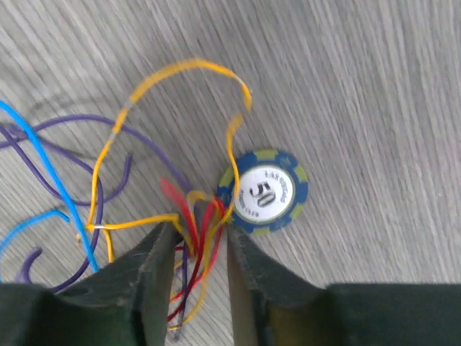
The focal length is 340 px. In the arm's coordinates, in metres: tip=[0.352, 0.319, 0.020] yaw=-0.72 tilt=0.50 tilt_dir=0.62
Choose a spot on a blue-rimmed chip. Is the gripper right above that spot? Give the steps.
Blue-rimmed chip: at (270, 199)
Where the gripper would land: (199, 229)
Gap right in the picture ≈ 0.033 m
Gap up in the picture ≈ 0.011 m
Picture right, in the arm's axes = (cos(yaw), sin(yaw)) = (cos(-0.72), sin(-0.72)) = (0.752, -0.659)
Picture up, in the arm's axes = (-sin(yaw), cos(yaw)) = (0.659, 0.752)
Move = gap right × picture right + gap up × picture up = 0.033 × (0.752, -0.659) + 0.011 × (0.659, 0.752) = (0.032, -0.013) m
Target = tip + move = (0.352, 0.319) + (0.032, -0.013) = (0.384, 0.306) m
Distance to move = √(0.032² + (-0.013)²) = 0.035 m
Lined up (within 0.02 m)? 0.035 ≥ 0.02, so no
